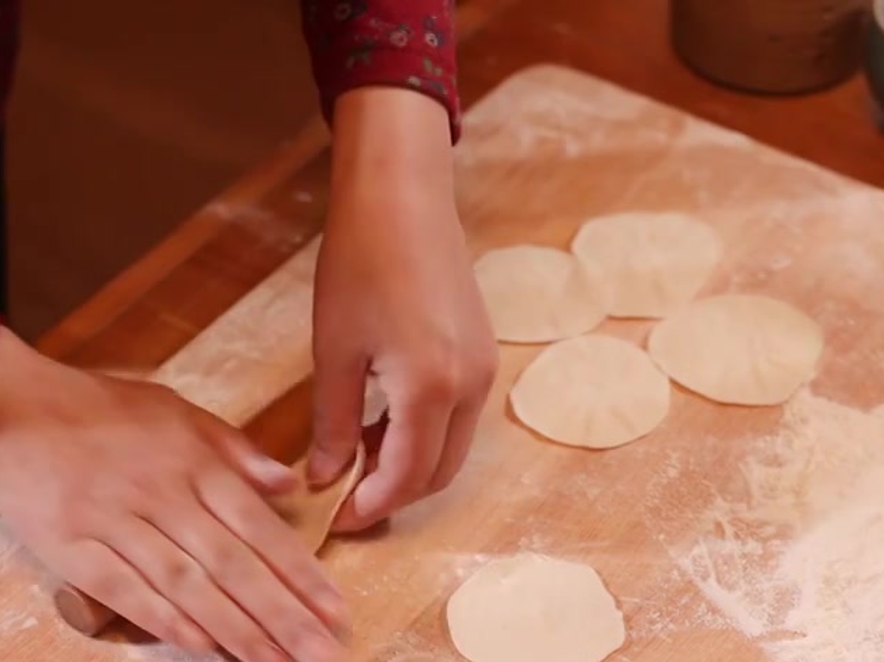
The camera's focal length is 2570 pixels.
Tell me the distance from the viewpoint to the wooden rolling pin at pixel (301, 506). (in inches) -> 43.2
